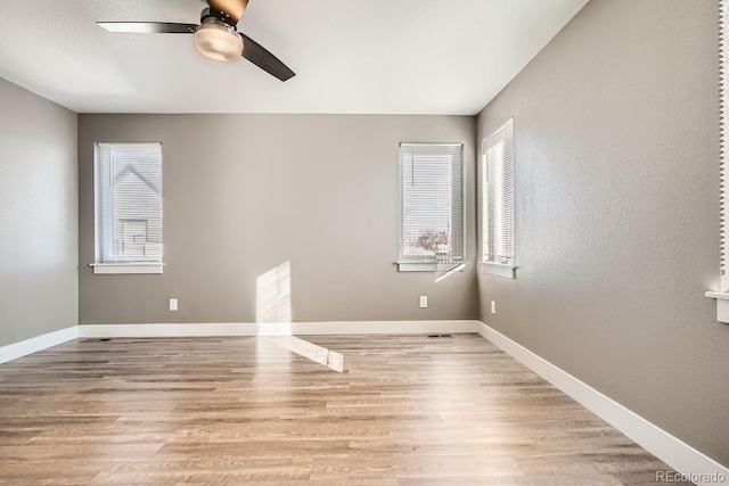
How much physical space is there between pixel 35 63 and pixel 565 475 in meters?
4.40

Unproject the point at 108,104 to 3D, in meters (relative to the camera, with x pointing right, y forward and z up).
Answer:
(-2.60, 3.71, 1.41)

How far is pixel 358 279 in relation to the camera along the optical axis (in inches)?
161

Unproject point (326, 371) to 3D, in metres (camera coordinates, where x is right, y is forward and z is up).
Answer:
(-0.30, 2.84, -1.00)

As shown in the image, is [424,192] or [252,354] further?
[424,192]

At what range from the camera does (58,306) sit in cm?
373

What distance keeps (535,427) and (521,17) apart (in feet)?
8.06

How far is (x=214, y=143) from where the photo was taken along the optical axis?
13.2ft

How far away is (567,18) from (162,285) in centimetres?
433

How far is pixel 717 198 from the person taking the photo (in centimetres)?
143

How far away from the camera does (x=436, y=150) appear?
4.15m

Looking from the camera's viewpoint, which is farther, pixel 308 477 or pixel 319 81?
pixel 319 81

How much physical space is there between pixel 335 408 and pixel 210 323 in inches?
93.0

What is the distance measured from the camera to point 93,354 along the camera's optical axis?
3.36 m

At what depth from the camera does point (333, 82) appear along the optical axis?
3232 millimetres

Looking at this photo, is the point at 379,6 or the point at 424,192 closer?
the point at 379,6

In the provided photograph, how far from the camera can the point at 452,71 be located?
3.02m

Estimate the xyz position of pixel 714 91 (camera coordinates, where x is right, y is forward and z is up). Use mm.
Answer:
(1372, 1431, 593)

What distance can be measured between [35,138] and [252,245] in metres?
2.21

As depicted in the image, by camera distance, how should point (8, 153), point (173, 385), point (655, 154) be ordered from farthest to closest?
point (8, 153) → point (173, 385) → point (655, 154)

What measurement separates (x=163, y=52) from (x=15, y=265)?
2363 mm

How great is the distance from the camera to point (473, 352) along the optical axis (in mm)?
3359

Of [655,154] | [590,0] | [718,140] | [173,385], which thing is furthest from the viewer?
[173,385]
